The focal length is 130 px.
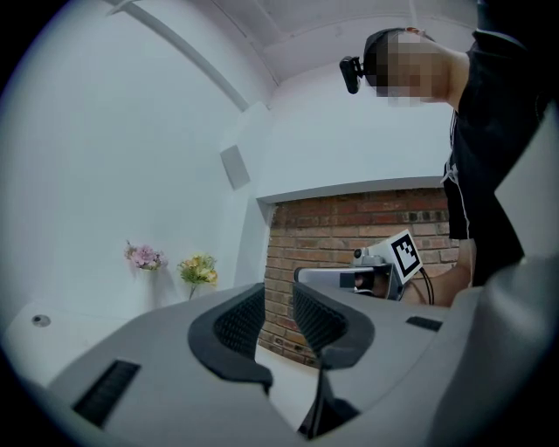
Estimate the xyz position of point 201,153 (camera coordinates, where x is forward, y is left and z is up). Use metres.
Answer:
(0.565, 0.391, 0.351)

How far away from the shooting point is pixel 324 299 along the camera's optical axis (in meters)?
0.077

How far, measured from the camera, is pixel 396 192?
0.479 meters

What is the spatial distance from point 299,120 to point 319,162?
0.447 metres

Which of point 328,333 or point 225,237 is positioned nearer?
point 328,333

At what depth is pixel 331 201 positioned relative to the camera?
0.637 m

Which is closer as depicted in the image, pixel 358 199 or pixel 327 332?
pixel 327 332

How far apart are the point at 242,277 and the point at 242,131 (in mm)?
763

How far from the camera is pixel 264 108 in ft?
2.611

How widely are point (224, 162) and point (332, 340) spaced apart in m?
0.817

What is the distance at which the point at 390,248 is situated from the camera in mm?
148

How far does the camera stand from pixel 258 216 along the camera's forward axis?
719mm

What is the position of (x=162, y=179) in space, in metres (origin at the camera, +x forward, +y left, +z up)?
(0.418, 0.469, 0.175)

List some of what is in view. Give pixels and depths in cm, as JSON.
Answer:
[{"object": "brick wall", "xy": [349, 228], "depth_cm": 55.5}]

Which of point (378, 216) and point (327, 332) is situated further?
point (378, 216)

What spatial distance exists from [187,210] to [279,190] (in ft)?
1.428

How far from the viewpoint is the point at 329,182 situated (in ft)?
1.686

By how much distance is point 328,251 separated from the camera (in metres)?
0.573
